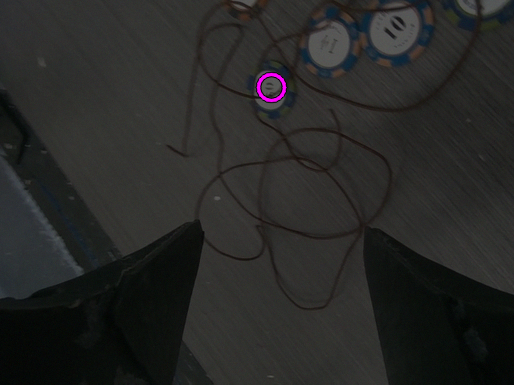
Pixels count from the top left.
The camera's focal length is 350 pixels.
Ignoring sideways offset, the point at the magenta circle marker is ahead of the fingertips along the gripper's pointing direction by 13.0 cm.
